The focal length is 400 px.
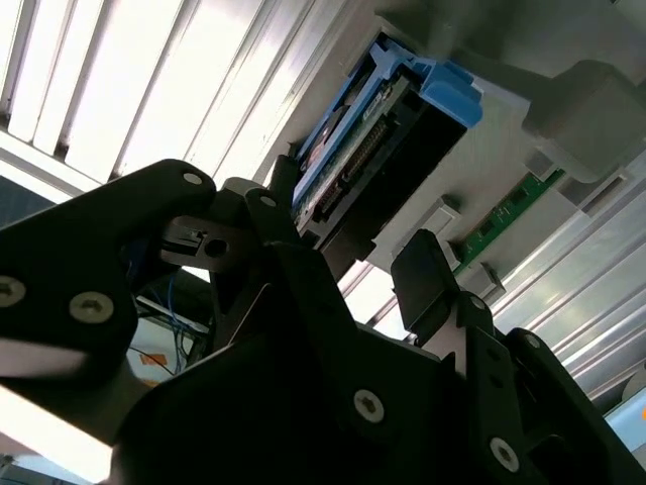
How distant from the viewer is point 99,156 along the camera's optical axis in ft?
0.929

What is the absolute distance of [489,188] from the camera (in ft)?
0.916

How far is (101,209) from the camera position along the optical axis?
81mm

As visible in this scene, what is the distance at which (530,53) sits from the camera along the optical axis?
0.236 m

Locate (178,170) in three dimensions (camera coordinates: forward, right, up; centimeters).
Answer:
(10.3, -3.7, 1.8)

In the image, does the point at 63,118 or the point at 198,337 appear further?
the point at 198,337

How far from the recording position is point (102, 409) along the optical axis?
0.202ft

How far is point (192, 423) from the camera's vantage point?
0.058 m

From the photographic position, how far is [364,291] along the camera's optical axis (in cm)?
33.7

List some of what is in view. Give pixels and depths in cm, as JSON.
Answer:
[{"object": "grey holder", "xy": [575, 100], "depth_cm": 11.8}, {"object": "blue-framed disk", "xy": [363, 162], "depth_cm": 11.9}, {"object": "slatted bench", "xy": [131, 91], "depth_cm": 25.9}]

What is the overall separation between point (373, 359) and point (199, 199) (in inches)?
2.29

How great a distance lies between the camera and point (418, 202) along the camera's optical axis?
28.5 cm

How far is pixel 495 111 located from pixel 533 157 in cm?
4.2

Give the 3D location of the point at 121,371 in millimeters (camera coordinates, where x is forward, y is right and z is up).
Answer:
(67, -34, -22)

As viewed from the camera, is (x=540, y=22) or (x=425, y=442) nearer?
(x=425, y=442)

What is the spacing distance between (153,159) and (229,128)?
6.2 cm

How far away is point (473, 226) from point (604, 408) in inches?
10.83

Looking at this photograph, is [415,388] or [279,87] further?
[279,87]
